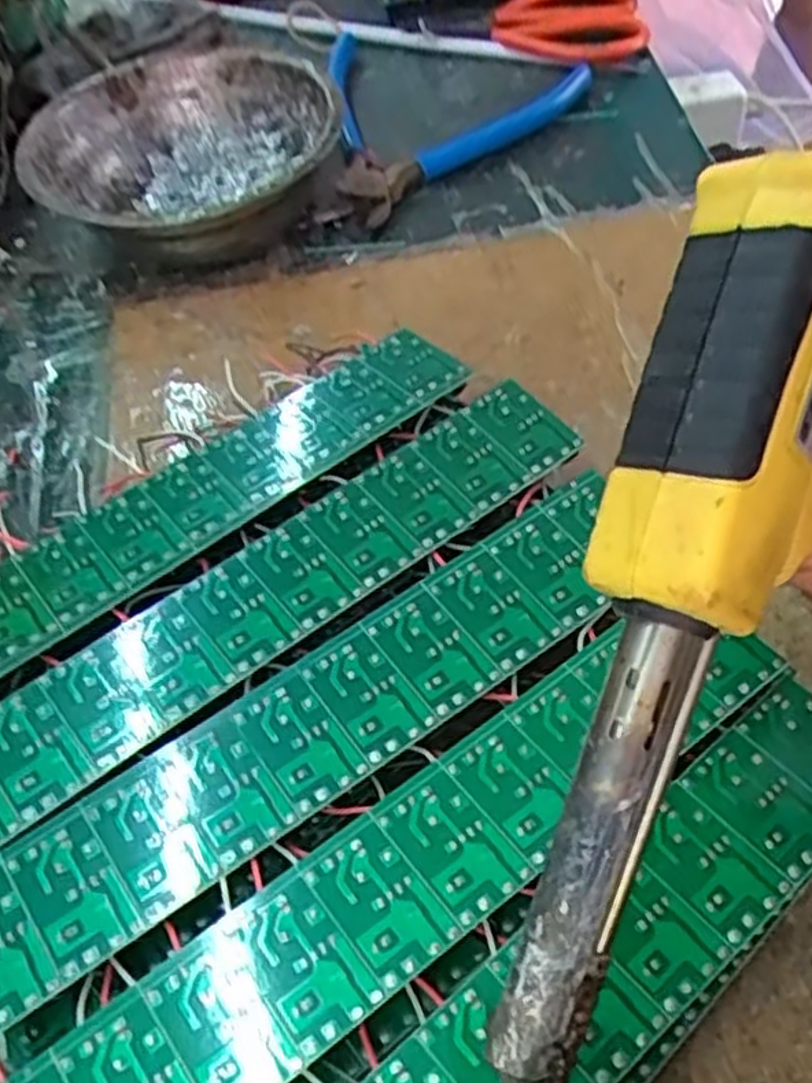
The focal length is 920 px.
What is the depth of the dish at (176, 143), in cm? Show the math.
Edges: (13, 153), (332, 153)
Real size ~ 13.2 cm
Size in the image = 332 - 13 = 319 px
Distance = focal length * real size / size in the image = 920 * 13.2 / 319 = 38.1 cm
